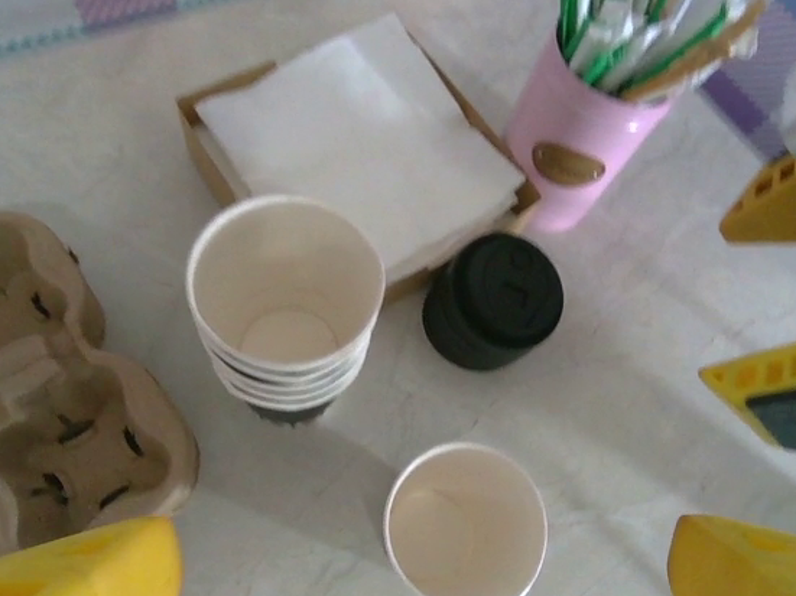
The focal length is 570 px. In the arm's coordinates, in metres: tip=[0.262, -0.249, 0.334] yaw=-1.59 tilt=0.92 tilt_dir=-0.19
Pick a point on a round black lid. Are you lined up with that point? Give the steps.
Round black lid: at (506, 282)
Where the gripper would land if lowered straight down: (323, 590)
Error right in the image ≈ 0.109 m
Error up in the image ≈ 0.193 m
Image right, in the arm's axes = (cos(yaw), sin(yaw)) = (cos(-1.59), sin(-1.59)) = (-0.019, -1.000)
Image up, in the arm's axes = (-sin(yaw), cos(yaw)) = (1.000, -0.019)
Move = error right * image right + error up * image up = 0.109 * (-0.019, -1.000) + 0.193 * (1.000, -0.019) = (0.191, -0.113) m
New position = tip + move = (0.262, -0.249) + (0.191, -0.113) = (0.453, -0.362) m
Length of the move = sqrt(0.191^2 + (-0.113)^2) = 0.222 m
Lined up (within 0.02 m)? 0.222 >= 0.02, so no
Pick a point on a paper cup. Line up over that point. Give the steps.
Paper cup: at (464, 520)
Where the gripper would land if lowered straight down: (323, 590)
Error right in the image ≈ 0.097 m
Error up in the image ≈ 0.046 m
Image right, in the arm's axes = (cos(yaw), sin(yaw)) = (cos(-1.59), sin(-1.59)) = (-0.019, -1.000)
Image up, in the arm's axes = (-sin(yaw), cos(yaw)) = (1.000, -0.019)
Move = error right * image right + error up * image up = 0.097 * (-0.019, -1.000) + 0.046 * (1.000, -0.019) = (0.044, -0.098) m
New position = tip + move = (0.262, -0.249) + (0.044, -0.098) = (0.306, -0.347) m
Length of the move = sqrt(0.044^2 + (-0.098)^2) = 0.107 m
Already lined up (within 0.02 m)? 0.107 >= 0.02, so no
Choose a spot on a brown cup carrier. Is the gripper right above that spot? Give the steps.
Brown cup carrier: at (78, 446)
Where the gripper would land if lowered straight down: (323, 590)
Error right in the image ≈ -0.153 m
Error up in the image ≈ 0.078 m
Image right, in the arm's axes = (cos(yaw), sin(yaw)) = (cos(-1.59), sin(-1.59)) = (-0.019, -1.000)
Image up, in the arm's axes = (-sin(yaw), cos(yaw)) = (1.000, -0.019)
Move = error right * image right + error up * image up = -0.153 * (-0.019, -1.000) + 0.078 * (1.000, -0.019) = (0.081, 0.152) m
New position = tip + move = (0.262, -0.249) + (0.081, 0.152) = (0.343, -0.097) m
Length of the move = sqrt(0.081^2 + 0.152^2) = 0.172 m
Lined up (within 0.02 m)? 0.172 >= 0.02, so no
